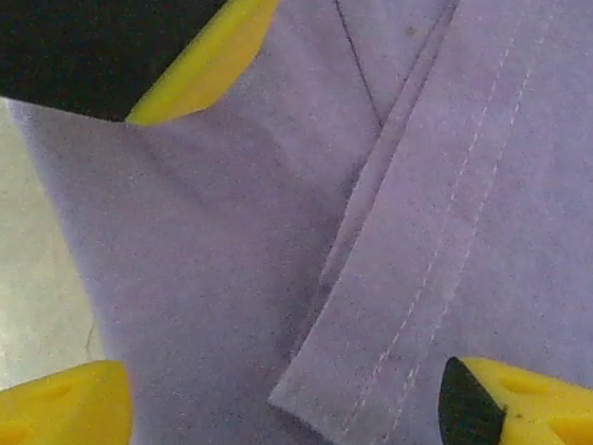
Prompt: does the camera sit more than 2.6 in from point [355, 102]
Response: Yes.

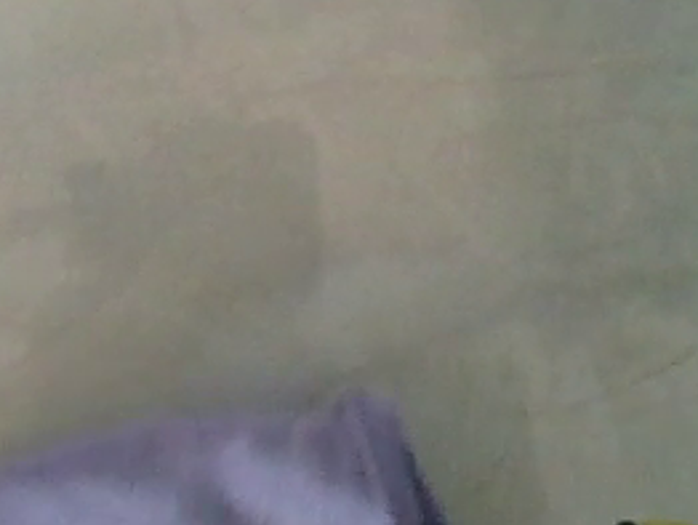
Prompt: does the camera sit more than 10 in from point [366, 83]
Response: No.

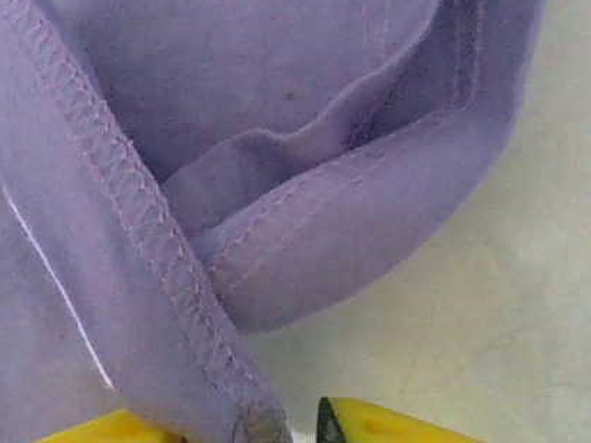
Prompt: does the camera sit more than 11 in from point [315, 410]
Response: No.

